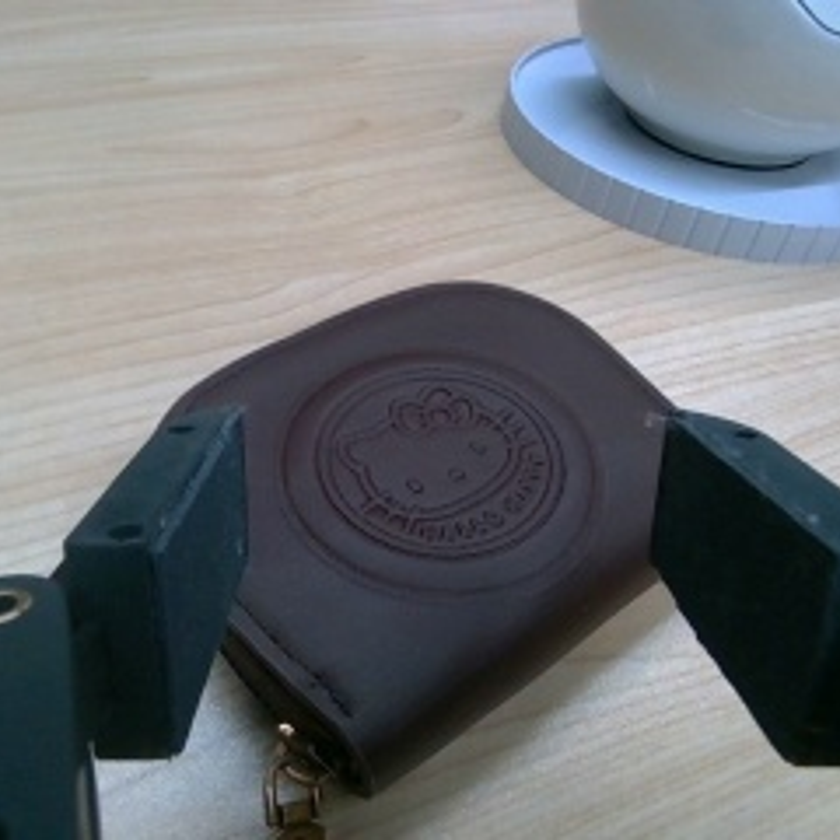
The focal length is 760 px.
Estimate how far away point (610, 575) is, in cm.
13.8
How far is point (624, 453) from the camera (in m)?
0.152
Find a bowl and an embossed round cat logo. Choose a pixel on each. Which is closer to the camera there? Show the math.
Bowl: at (757, 82), depth ~ 23.3 cm
Embossed round cat logo: at (435, 446), depth ~ 15.1 cm
Depths: 15.1 < 23.3
Closer to the camera: embossed round cat logo
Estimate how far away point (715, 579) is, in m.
0.088
